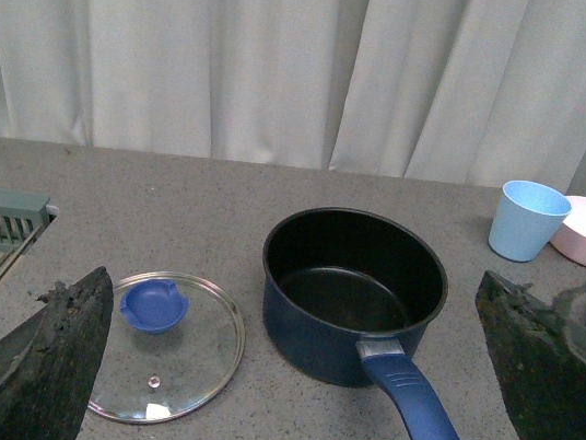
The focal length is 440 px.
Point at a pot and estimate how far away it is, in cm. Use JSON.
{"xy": [356, 287], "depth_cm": 48.5}
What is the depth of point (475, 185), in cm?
71.3
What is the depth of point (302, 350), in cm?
37.7
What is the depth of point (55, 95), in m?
0.704
